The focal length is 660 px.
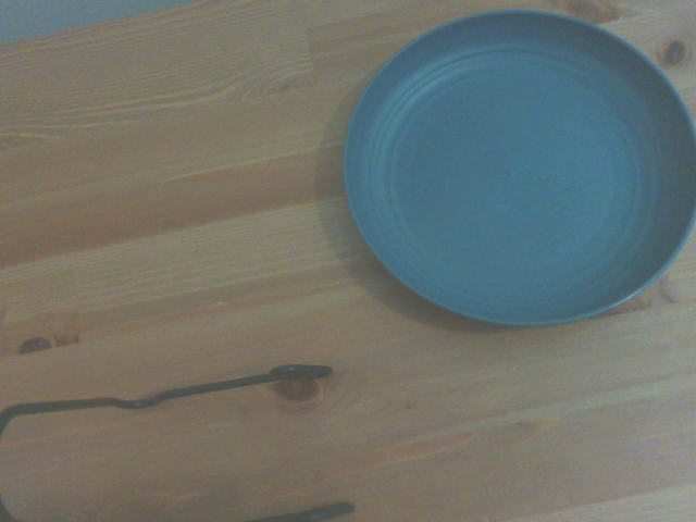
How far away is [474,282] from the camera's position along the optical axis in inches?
14.89

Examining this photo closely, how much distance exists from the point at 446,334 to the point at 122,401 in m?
0.190

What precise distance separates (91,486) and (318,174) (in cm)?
22.3

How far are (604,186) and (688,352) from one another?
0.343 feet

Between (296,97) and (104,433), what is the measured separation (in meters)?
0.238

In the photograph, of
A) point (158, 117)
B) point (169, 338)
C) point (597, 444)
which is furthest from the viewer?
point (158, 117)

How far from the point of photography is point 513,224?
38.9cm

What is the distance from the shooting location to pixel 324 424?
0.365m

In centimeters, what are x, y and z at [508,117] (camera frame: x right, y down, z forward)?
(10.1, -9.4, 40.9)

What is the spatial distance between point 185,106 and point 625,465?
1.121 feet

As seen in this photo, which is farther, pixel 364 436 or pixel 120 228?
pixel 120 228

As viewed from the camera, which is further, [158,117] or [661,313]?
[158,117]

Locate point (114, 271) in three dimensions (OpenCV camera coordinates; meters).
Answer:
(-0.141, 0.001, 0.407)

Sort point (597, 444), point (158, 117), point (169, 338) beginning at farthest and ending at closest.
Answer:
point (158, 117) > point (169, 338) > point (597, 444)

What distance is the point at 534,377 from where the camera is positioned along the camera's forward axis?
14.29 inches

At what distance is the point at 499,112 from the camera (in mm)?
411

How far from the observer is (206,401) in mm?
376

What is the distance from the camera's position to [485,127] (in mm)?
409

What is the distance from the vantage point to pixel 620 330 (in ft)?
1.204

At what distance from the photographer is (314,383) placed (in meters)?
0.373

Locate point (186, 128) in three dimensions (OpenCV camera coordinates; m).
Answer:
(-0.104, -0.093, 0.434)

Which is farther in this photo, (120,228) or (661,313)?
(120,228)

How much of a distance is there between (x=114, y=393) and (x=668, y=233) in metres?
0.325
